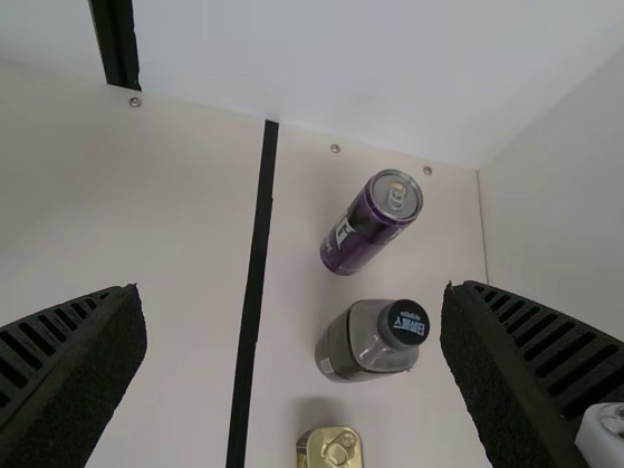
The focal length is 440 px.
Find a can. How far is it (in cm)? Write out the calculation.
Pixel: (389, 201)
Edge pixels: (351, 202), (387, 242)
Apparent size = sqrt((387 - 351)**2 + (242 - 202)**2) = 54 px
True size ~ 5.3 cm
Depth = focal length * true size / apparent size = 440 * 5.3 / 54 = 43.2 cm
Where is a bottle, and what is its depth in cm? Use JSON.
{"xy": [374, 340], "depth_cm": 36.5}
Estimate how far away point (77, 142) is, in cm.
49.0
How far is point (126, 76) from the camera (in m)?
0.52
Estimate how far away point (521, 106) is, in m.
0.53
